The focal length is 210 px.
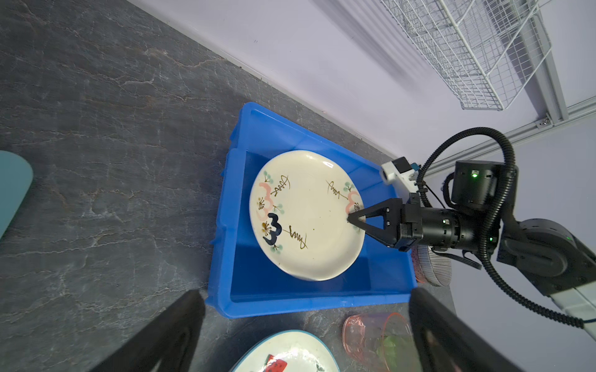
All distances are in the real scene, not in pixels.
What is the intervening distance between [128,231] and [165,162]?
0.094 meters

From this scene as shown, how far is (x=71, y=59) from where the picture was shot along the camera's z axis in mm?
267

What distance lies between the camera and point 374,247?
46.1 cm

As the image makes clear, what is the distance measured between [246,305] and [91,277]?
0.538 feet

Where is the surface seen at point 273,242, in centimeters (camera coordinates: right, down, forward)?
(-4.2, 8.1, 30.5)

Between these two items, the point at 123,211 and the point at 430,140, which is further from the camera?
the point at 430,140

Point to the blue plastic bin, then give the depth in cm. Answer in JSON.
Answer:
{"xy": [290, 306], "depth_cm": 23.2}

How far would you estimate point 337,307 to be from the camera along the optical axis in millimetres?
269

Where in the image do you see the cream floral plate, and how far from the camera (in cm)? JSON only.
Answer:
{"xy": [306, 215], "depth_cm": 35.0}

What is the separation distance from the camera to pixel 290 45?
0.442 meters

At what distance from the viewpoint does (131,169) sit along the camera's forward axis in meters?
0.266

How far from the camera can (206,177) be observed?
0.320 m

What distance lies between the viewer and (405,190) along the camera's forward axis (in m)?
0.368

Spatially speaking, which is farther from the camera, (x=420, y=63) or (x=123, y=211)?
(x=420, y=63)

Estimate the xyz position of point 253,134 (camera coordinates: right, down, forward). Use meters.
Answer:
(-0.079, -0.073, 0.338)

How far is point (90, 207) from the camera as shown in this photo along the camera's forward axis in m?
0.232

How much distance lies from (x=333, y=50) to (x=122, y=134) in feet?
1.346

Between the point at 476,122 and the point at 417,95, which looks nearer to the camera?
the point at 417,95

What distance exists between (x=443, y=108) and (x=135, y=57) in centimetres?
71.8
